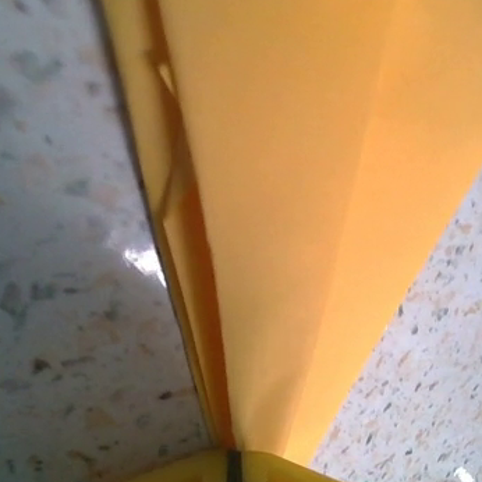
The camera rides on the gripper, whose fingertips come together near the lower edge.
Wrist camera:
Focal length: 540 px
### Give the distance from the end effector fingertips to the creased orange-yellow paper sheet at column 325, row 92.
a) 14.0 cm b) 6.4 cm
b

